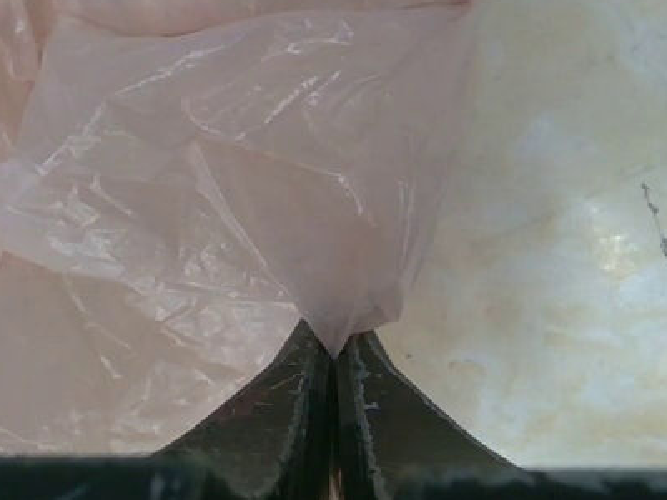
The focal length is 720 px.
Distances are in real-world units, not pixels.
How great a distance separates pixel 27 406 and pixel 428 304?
0.143m

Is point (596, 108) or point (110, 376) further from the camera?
point (110, 376)

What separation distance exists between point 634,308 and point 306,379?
0.350 ft

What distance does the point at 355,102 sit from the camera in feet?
0.539

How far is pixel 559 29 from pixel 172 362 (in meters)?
0.142

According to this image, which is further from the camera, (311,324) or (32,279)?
(32,279)

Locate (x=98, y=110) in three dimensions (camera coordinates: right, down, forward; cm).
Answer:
(-6.0, -3.6, 18.4)

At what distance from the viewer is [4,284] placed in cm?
22.9

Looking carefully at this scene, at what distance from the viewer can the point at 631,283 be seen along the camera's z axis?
0.172 m

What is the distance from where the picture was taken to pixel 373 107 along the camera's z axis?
0.164 metres

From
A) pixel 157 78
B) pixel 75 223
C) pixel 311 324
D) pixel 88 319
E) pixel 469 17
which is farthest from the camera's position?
pixel 88 319

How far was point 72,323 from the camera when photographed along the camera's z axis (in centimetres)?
22.4

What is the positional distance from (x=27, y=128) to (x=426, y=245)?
0.367 ft

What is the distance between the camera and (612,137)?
0.158 meters

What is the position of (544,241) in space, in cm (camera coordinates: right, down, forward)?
(5.2, -0.2, 17.4)

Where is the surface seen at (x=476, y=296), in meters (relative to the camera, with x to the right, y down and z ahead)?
(0.037, 0.012, 0.188)

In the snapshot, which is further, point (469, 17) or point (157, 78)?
point (157, 78)

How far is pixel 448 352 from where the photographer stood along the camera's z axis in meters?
0.198

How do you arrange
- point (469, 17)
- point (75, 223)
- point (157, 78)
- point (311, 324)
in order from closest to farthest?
point (311, 324), point (469, 17), point (157, 78), point (75, 223)

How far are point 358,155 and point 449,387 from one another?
0.076 metres

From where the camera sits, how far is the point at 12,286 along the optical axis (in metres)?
0.228

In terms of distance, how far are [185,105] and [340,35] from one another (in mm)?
42

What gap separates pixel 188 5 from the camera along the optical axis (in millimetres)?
174
